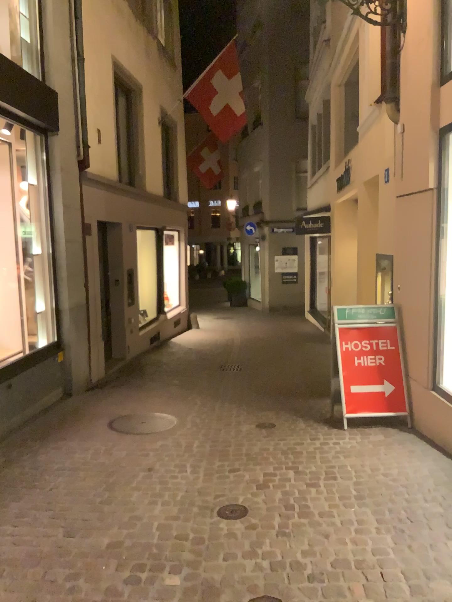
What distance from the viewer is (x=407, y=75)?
4.29 m

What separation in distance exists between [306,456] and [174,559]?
64.5 inches

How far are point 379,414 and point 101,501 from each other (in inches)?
107

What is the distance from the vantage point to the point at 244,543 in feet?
9.45

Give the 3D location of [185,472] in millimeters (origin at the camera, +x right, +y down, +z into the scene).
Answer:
(-298, 1363, 3857)

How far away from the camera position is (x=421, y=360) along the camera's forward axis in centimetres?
452

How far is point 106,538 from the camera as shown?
2.95 metres

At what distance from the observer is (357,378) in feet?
15.9

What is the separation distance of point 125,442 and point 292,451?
1488mm

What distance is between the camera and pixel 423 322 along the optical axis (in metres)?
4.49

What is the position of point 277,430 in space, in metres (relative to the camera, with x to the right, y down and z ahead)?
(0.50, 1.28, 4.75)

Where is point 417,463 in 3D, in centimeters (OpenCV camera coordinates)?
(145, 128, 382)

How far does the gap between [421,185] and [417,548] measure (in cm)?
287

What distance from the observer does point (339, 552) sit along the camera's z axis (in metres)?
2.73

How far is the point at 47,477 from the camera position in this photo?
3783 millimetres

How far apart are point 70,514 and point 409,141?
12.9 ft

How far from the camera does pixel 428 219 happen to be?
432 cm
